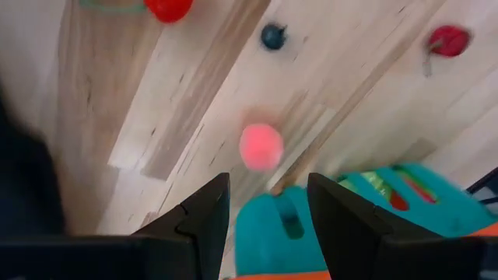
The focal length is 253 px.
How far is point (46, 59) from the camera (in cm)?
13.4
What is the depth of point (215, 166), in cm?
20.2
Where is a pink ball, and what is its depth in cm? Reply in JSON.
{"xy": [261, 146], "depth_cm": 15.9}
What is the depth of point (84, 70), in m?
0.141
